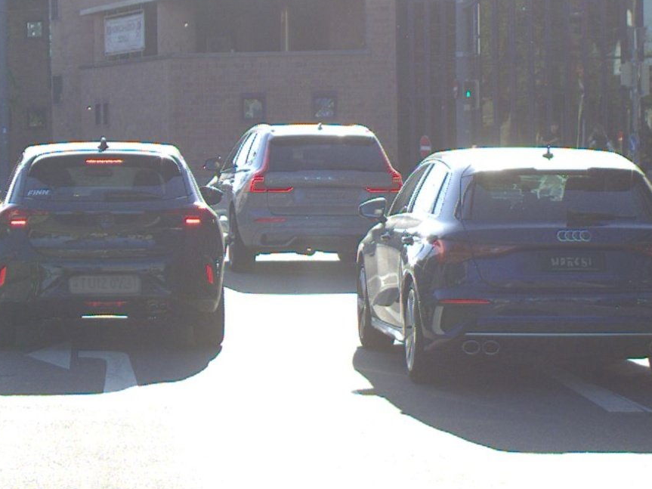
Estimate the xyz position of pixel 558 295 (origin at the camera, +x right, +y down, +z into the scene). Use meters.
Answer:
(1.33, 0.29, 14.95)

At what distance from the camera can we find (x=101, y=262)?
17.9 metres

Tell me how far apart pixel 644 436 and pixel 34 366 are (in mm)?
5007

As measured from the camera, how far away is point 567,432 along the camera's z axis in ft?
43.7

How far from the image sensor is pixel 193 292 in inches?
703

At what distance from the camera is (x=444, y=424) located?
13.6 m

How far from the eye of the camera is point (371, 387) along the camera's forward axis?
15.6 m

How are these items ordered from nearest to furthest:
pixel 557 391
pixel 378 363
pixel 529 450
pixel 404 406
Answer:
pixel 529 450
pixel 404 406
pixel 557 391
pixel 378 363

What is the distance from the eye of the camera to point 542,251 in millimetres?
14964

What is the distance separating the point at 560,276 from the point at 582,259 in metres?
0.23

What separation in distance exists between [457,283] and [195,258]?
339cm

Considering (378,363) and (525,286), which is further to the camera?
(378,363)

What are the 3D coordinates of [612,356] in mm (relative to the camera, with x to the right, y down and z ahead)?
(1649, 638, 15009)

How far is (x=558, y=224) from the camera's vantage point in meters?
15.0

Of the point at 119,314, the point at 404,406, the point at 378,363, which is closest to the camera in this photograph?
the point at 404,406

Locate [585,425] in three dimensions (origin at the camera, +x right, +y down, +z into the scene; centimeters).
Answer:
(136, 94, 1367)

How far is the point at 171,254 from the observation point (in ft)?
59.2

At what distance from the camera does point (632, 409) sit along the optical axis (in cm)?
1455

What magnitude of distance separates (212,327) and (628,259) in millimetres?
4245

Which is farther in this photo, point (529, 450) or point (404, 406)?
point (404, 406)

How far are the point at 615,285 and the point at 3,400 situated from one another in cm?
356

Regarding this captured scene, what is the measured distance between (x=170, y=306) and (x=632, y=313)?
4.24 metres

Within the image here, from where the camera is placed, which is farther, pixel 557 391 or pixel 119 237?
pixel 119 237
